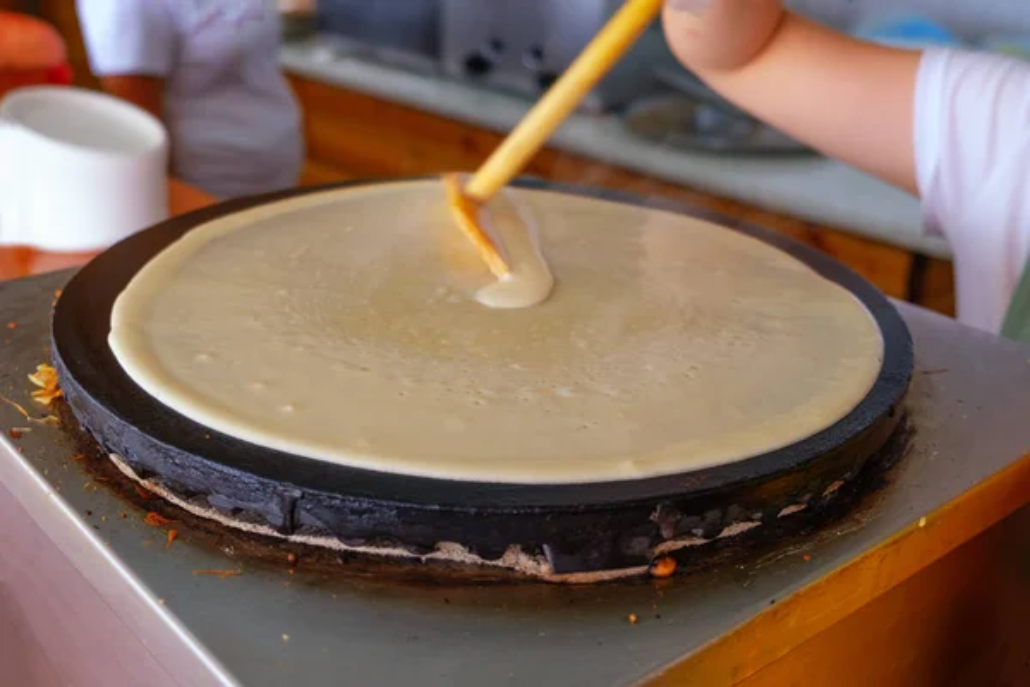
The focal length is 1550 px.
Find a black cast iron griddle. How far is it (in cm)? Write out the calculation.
Pixel: (452, 504)
Opposite edges: (74, 414), (857, 469)
Apparent span = √((857 − 74)² + (469 − 414)²) = 785 px
Physical span ≈ 36.0 cm
Depth = focal length × physical span ÷ apparent span = 1550 × 36.0 ÷ 785 = 71.1 cm
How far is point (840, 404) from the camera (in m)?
0.78
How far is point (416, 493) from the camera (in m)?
0.69
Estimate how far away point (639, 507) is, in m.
0.70
